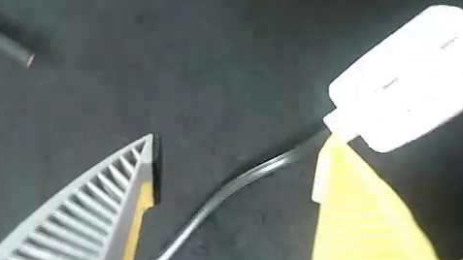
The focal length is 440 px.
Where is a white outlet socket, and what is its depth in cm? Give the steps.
Location: (418, 90)
Edge pixels: (379, 43), (440, 125)
Apparent size = √((440 − 379)² + (125 − 43)²) = 102 px
True size ≈ 3.8 cm
Distance from the camera = focal length × true size ÷ apparent size = 440 × 3.8 ÷ 102 = 16.4 cm
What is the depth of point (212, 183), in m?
0.194
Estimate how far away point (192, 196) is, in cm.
19.7
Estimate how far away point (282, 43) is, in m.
0.176
